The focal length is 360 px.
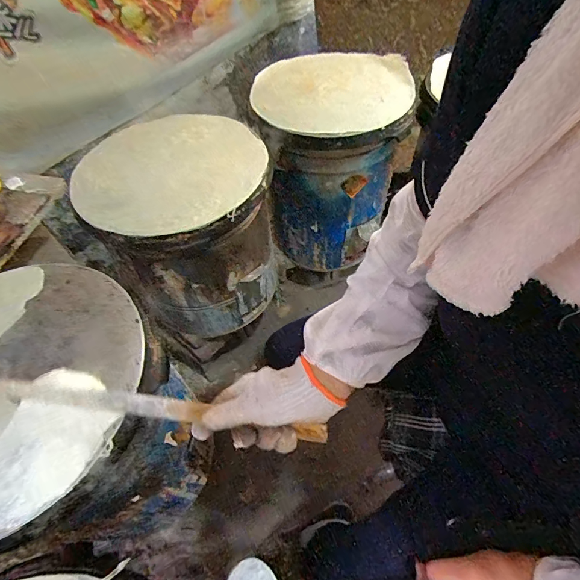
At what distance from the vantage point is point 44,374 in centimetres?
46.4

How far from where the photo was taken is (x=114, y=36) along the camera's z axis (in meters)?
1.077

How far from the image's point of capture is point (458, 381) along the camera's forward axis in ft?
1.854

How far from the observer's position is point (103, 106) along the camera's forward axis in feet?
3.658

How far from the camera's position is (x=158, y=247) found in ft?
2.144

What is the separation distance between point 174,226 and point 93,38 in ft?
2.699

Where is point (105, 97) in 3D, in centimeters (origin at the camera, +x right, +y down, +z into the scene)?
(-56.5, -58.8, 110.0)

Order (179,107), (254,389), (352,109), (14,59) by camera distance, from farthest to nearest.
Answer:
(179,107) > (14,59) > (352,109) > (254,389)

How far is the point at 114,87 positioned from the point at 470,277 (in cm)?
125.1

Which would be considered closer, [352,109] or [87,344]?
[87,344]

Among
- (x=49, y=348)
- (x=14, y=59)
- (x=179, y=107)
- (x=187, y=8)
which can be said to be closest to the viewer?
(x=49, y=348)

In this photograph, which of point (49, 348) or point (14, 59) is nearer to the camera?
point (49, 348)

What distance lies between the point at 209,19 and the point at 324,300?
109.3 centimetres

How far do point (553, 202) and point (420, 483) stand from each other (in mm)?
475

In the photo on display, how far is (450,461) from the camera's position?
509 mm

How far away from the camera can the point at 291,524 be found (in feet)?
3.269

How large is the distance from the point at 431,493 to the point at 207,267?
0.553 metres

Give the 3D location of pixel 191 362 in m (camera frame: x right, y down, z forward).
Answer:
(-0.315, 0.233, 1.129)

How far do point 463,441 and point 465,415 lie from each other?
39 millimetres

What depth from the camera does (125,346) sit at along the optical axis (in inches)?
19.69

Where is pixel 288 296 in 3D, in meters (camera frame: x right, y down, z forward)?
(-0.005, 0.026, 1.331)

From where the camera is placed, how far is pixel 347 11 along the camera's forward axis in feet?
4.624

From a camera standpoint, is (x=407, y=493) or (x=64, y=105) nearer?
(x=407, y=493)
